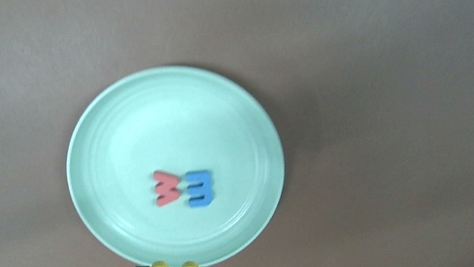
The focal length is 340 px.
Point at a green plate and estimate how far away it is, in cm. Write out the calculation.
Pixel: (177, 122)
Opposite edges: (67, 167), (283, 167)
Size in the image = 283 - 67 = 216 px
Actual size ~ 19.7 cm
Distance from the camera = focal length * actual size / size in the image = 340 * 19.7 / 216 = 31.0 cm
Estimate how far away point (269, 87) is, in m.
0.31
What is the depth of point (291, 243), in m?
0.37
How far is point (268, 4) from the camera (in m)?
0.29
